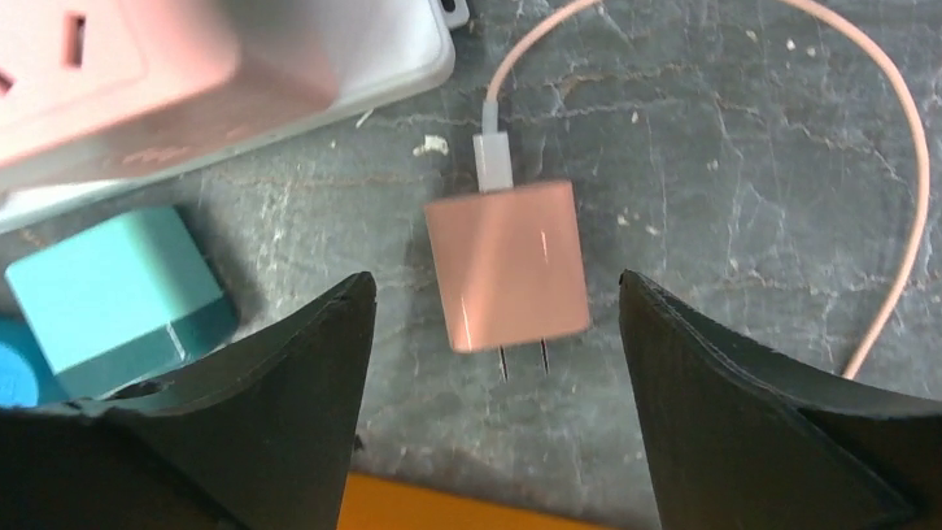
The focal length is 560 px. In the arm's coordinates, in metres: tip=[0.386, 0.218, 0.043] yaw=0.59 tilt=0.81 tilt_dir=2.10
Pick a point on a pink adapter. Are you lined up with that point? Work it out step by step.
Pink adapter: at (139, 56)
Spot straight below the gripper: (496, 281)
Offset right in the picture ~ -0.057 m
Offset up in the picture ~ 0.046 m
Picture right, in the arm's axes = (cos(yaw), sin(yaw)) = (cos(0.59), sin(0.59)) = (0.831, 0.556)
Picture up, in the arm's axes = (-sin(yaw), cos(yaw)) = (-0.556, 0.831)
Move = offset right * picture right + offset up * picture up = -0.057 * (0.831, 0.556) + 0.046 * (-0.556, 0.831) = (-0.073, 0.007) m
New position = tip + move = (0.386, 0.218) + (-0.073, 0.007) = (0.313, 0.225) m
Distance to move = sqrt((-0.073)**2 + 0.007**2) = 0.073 m
Lined up (within 0.02 m)? 0.073 >= 0.02, so no
